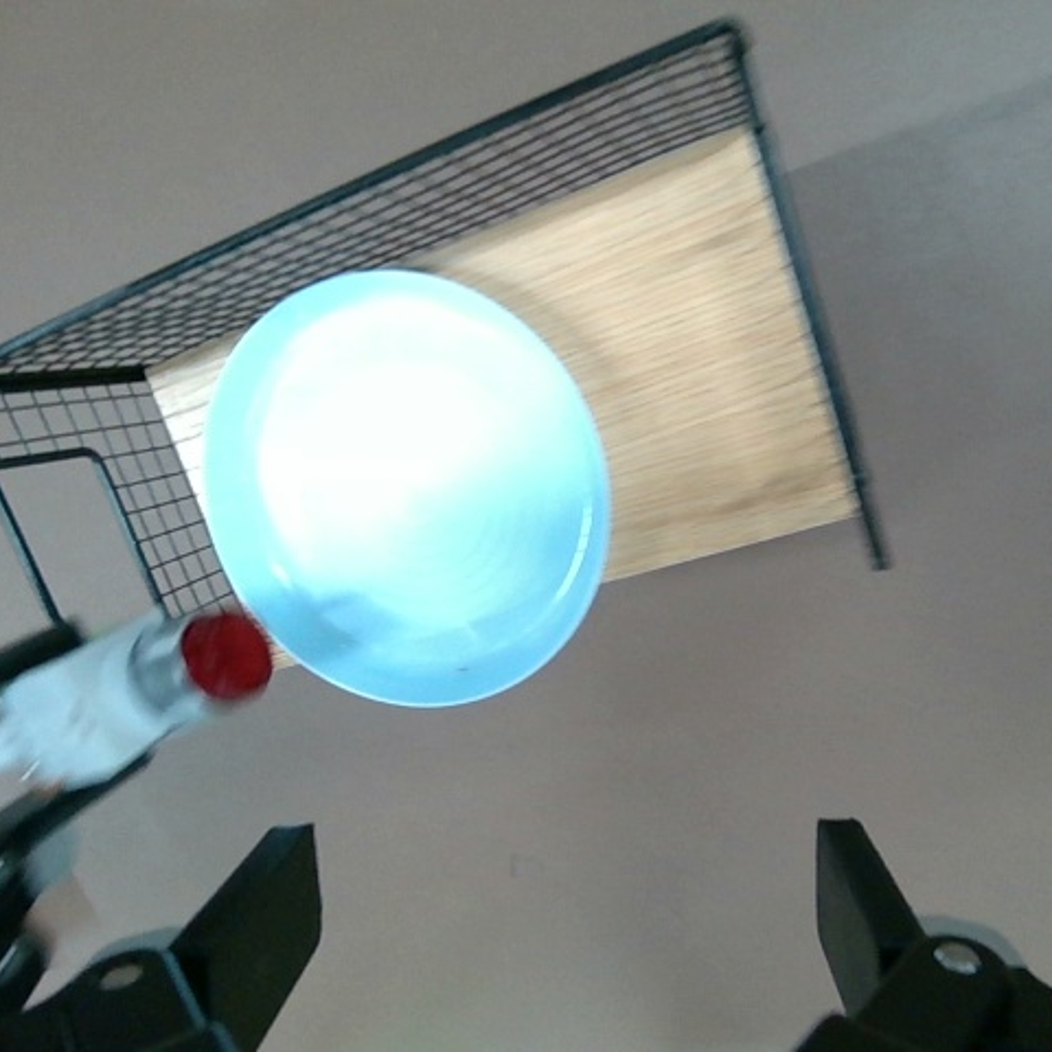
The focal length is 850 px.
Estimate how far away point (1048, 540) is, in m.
0.468
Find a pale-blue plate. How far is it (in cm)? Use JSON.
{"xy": [404, 487], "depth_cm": 36.8}
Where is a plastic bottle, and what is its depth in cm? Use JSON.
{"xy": [139, 682], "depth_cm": 31.1}
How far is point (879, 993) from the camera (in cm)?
9.8
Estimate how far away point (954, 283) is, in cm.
44.8
